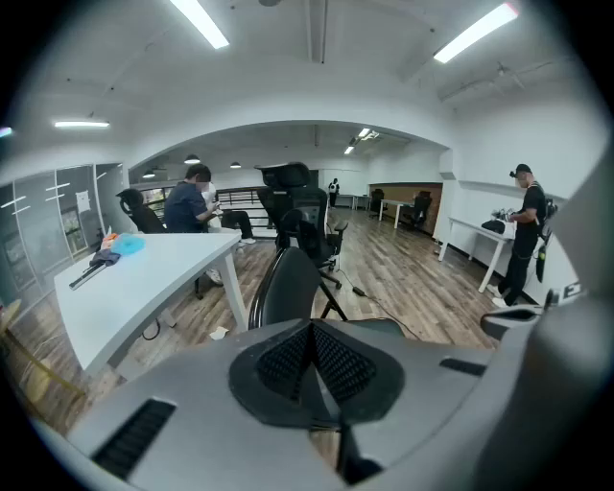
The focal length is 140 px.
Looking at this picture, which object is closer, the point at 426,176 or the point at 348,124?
the point at 348,124

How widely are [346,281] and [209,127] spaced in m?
4.09

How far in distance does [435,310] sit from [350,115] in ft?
10.78

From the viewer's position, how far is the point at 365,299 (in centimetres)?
133.1

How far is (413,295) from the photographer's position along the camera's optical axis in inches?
52.79

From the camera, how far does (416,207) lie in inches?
130.16

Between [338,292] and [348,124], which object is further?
[348,124]

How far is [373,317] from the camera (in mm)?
1113

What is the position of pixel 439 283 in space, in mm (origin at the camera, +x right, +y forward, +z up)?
(1745, 1502, -494)

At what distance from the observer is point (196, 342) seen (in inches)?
31.51

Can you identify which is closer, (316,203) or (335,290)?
(316,203)

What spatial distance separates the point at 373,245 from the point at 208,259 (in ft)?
9.33

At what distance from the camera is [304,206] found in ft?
3.08

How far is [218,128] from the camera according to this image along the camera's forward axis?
2320 mm

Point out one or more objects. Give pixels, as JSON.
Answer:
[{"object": "backrest", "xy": [287, 289]}]

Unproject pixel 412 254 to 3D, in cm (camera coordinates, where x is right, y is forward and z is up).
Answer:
(190.5, 233.3, -15.4)

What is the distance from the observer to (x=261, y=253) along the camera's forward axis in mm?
2275

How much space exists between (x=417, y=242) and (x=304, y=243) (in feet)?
10.44
